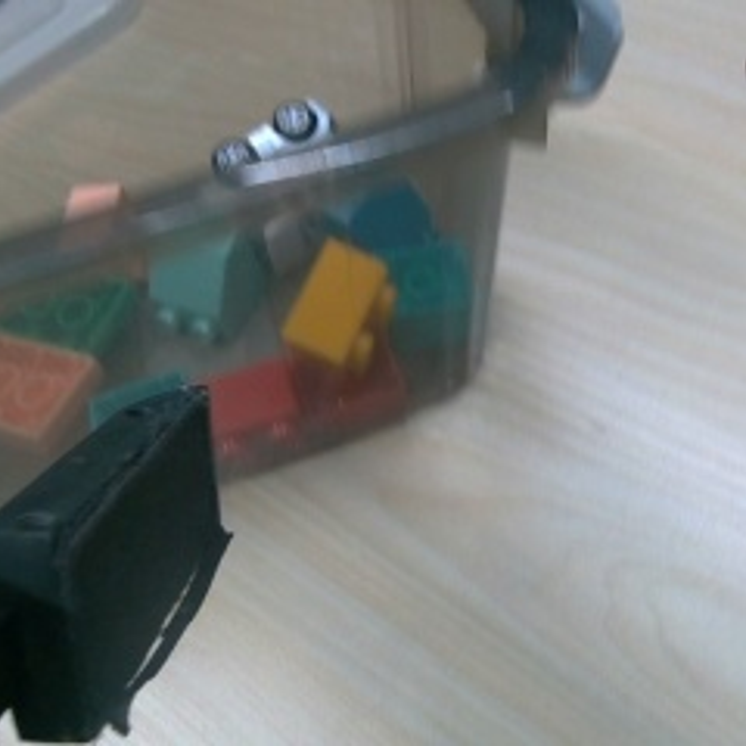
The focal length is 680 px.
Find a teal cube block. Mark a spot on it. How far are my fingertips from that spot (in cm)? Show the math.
Where the fingertips would meet: at (487, 411), depth ≈ 11.2 cm
Teal cube block: at (209, 278), depth ≈ 14.2 cm
Ahead = object depth - fingertip depth = 14.2 - 11.2 = 3.0 cm
Right of the fingertips ≈ -5.6 cm
Down from the fingertips ≈ -2.6 cm
Total distance = √(ahead² + right² + down²) = √(3.0² + (-5.6)² + (-2.6)²) = 6.9 cm
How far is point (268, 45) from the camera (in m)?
0.365
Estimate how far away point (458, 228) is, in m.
0.163
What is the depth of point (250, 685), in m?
0.196
